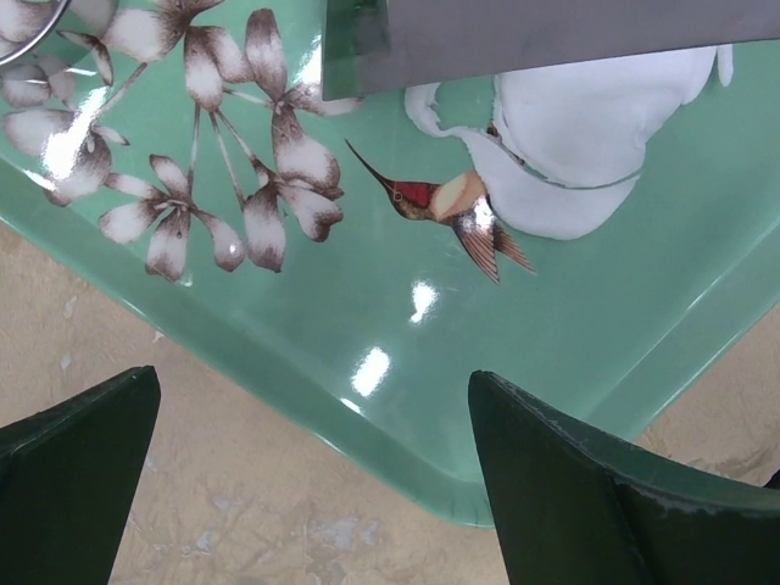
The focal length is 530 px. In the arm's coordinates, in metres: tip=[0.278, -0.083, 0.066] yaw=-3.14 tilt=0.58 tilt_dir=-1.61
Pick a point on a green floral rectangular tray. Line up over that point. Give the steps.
Green floral rectangular tray: pixel (355, 277)
Spot straight below the gripper: (313, 325)
Gap right in the image ~ 0.016 m
Gap up in the image ~ 0.018 m
Image right, in the arm's axes = (cos(yaw), sin(yaw)) = (cos(-3.14), sin(-3.14)) = (-1.000, -0.002)
Image up, in the arm's axes = (-sin(yaw), cos(yaw)) = (0.002, -1.000)
Move = gap right * image right + gap up * image up = 0.016 * (-1.000, -0.002) + 0.018 * (0.002, -1.000) = (-0.016, -0.018) m
New position = tip + move = (0.278, -0.083) + (-0.016, -0.018) = (0.262, -0.101) m
Distance to move = sqrt((-0.016)**2 + (-0.018)**2) = 0.024 m
Lined up before moving (within 0.02 m)? 0.024 >= 0.02, so no
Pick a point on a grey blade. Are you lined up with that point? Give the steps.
Grey blade: pixel (401, 43)
Spot straight below the gripper: (313, 325)
Gap right in the image ~ 0.029 m
Gap up in the image ~ 0.098 m
Image right, in the arm's axes = (cos(yaw), sin(yaw)) = (cos(-3.14), sin(-3.14)) = (-1.000, -0.002)
Image up, in the arm's axes = (-sin(yaw), cos(yaw)) = (0.002, -1.000)
Move = gap right * image right + gap up * image up = 0.029 * (-1.000, -0.002) + 0.098 * (0.002, -1.000) = (-0.029, -0.098) m
New position = tip + move = (0.278, -0.083) + (-0.029, -0.098) = (0.249, -0.181) m
Distance to move = sqrt((-0.029)**2 + (-0.098)**2) = 0.102 m
Lined up (within 0.02 m)? 0.102 >= 0.02, so no
